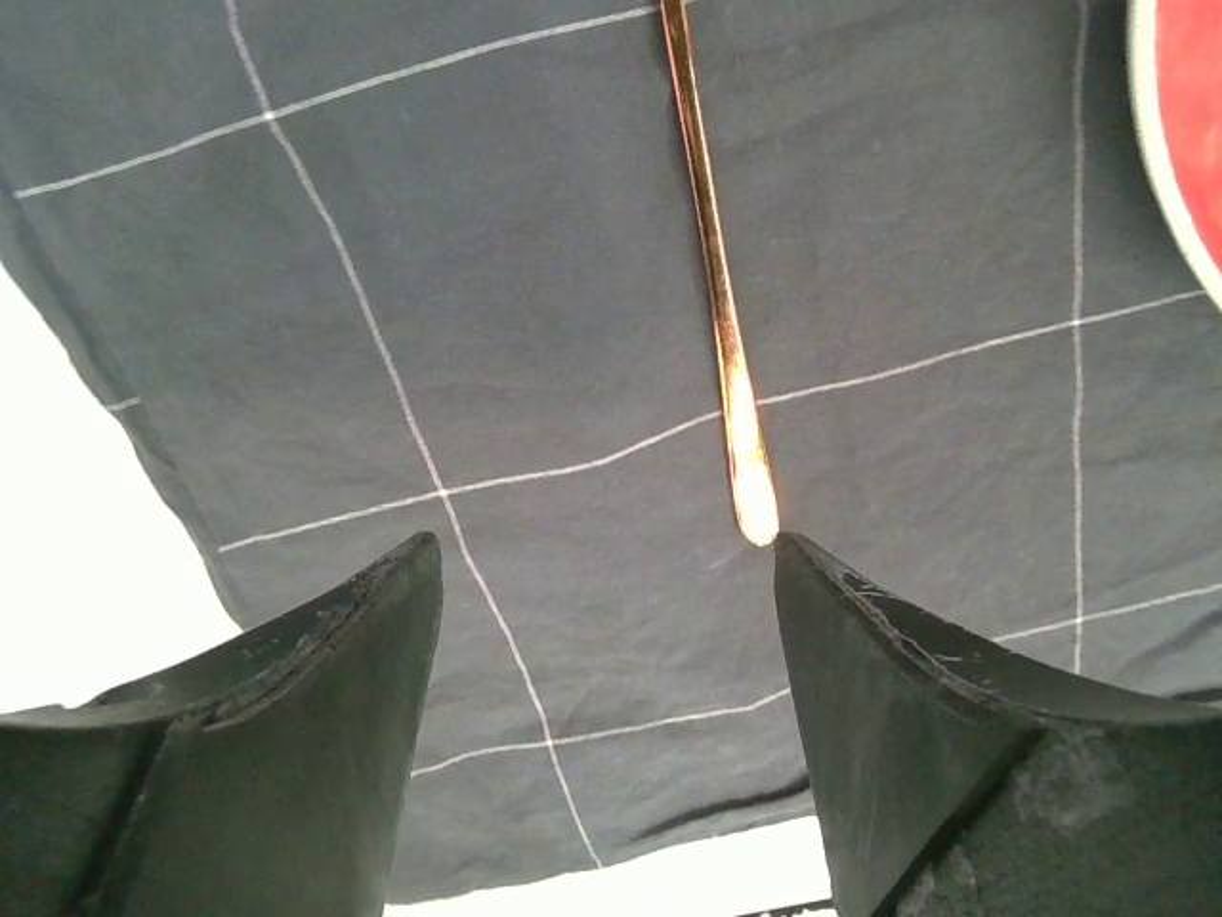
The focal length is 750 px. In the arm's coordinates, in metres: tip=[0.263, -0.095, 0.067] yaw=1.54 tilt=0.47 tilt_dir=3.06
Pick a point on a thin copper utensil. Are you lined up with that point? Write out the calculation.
Thin copper utensil: at (753, 488)
Going straight down, the gripper lands at: (602, 451)
Error right in the picture ≈ 0.041 m
Error up in the picture ≈ -0.013 m
Picture right, in the arm's axes = (cos(yaw), sin(yaw)) = (cos(1.54), sin(1.54)) = (0.031, 1.000)
Picture up, in the arm's axes = (-sin(yaw), cos(yaw)) = (-1.000, 0.031)
Move = error right × picture right + error up × picture up = 0.041 × (0.031, 1.000) + (-0.013) × (-1.000, 0.031) = (0.014, 0.041) m
New position = tip + move = (0.263, -0.095) + (0.014, 0.041) = (0.277, -0.054) m
Length of the move = √(0.014² + 0.041²) = 0.043 m
Lined up (within 0.02 m)? 0.043 ≥ 0.02, so no
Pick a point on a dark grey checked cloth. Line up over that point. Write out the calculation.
Dark grey checked cloth: at (363, 253)
Going straight down, the gripper lands at: (602, 451)
Error right in the picture ≈ -0.055 m
Error up in the picture ≈ 0.052 m
Picture right, in the arm's axes = (cos(yaw), sin(yaw)) = (cos(1.54), sin(1.54)) = (0.031, 1.000)
Picture up, in the arm's axes = (-sin(yaw), cos(yaw)) = (-1.000, 0.031)
Move = error right × picture right + error up × picture up = -0.055 × (0.031, 1.000) + 0.052 × (-1.000, 0.031) = (-0.054, -0.053) m
New position = tip + move = (0.263, -0.095) + (-0.054, -0.053) = (0.209, -0.148) m
Length of the move = √((-0.054)² + (-0.053)²) = 0.076 m
Lined up before moving (within 0.02 m)? 0.076 ≥ 0.02, so no
